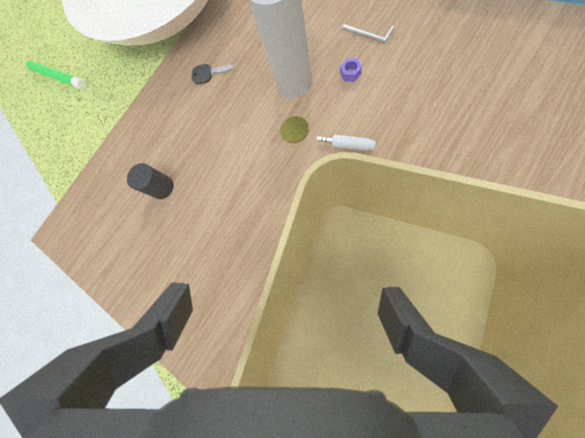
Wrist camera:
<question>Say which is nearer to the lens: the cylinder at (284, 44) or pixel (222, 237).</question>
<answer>the cylinder at (284, 44)</answer>
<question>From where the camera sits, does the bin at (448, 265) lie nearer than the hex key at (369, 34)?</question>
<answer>yes</answer>
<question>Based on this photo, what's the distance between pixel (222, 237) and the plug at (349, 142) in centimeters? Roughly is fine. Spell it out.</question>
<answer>thirteen centimetres</answer>
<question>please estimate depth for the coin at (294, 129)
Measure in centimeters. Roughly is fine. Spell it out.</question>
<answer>twenty-two centimetres</answer>
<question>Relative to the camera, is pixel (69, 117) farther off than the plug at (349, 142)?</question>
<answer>yes</answer>
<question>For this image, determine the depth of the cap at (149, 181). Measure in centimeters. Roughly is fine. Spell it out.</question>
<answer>twenty centimetres</answer>
